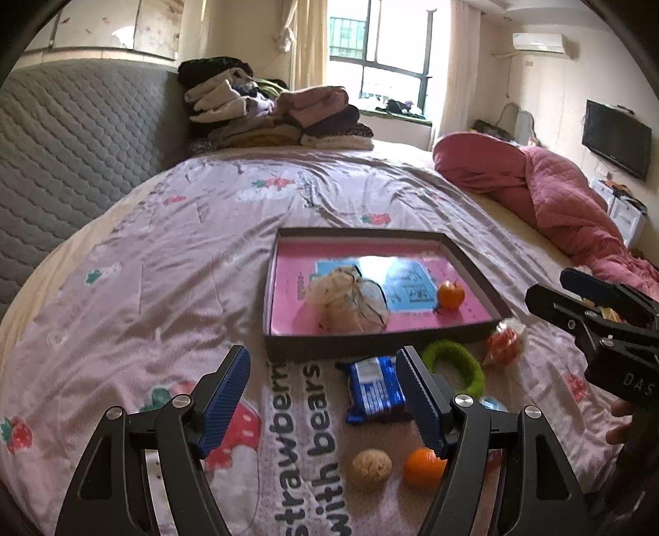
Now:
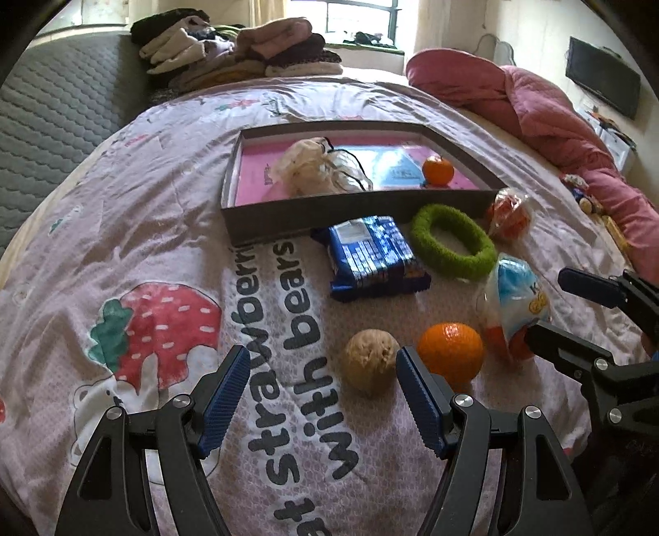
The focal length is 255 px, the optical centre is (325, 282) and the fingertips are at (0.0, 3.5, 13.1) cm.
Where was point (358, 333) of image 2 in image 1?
[363, 451]
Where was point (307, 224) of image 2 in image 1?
[333, 355]
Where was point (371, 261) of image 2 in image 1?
[380, 400]
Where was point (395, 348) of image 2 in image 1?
[388, 464]
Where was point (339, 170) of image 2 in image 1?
[364, 301]
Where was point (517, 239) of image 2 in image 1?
[509, 364]
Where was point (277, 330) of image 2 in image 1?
[303, 441]
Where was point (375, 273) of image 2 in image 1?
[382, 411]
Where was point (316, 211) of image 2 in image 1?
[341, 344]
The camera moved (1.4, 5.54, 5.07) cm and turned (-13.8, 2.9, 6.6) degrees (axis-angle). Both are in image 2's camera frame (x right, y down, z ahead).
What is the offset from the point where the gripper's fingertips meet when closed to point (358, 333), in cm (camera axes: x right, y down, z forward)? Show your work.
Same point in image 1: (363, 451)
Lens distortion: too large to triangulate
Estimated depth ~ 13.9 cm
Right of the camera = (x - centre x) * depth / focal length = (358 - 325) * 13.9 / 255 = 1.8 cm
Down from the camera = (y - centre y) * depth / focal length = (333 - 282) * 13.9 / 255 = 2.8 cm
Offset = (right, down, depth) - fingertips = (1.8, 2.8, 13.9) - (0.0, 3.5, 13.1) = (1.8, -0.7, 0.8) cm
Is that point where the fingertips would close? maybe
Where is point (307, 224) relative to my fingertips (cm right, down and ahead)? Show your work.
Same point in image 1: (333, 355)
Lens distortion: small
Without the rotation = (333, 355) rotated by (13.8, -2.9, -6.6) degrees = (325, 291)
Shift in y = 291 - 224 = 67 px
Pixels from centre = 291 - 282 = 9 px
Depth = (focal length * move down - pixels from centre * move ahead) / shift = (255 * 5.54 - 9 * 5.07) / 67 = (1412.7 - 45.63) / 67 = 1367.07 / 67 = 20.4 cm
Right of the camera = (x - centre x) * depth / focal length = (307 - 325) * 20.4 / 255 = -1.4 cm
Down from the camera = (y - centre y) * depth / focal length = (224 - 282) * 20.4 / 255 = -4.6 cm
Offset = (right, down, depth) - fingertips = (-1.4, -4.6, 20.4) - (0.0, 3.5, 13.1) = (-1.4, -8.1, 7.3) cm
Is that point where the fingertips would close? no
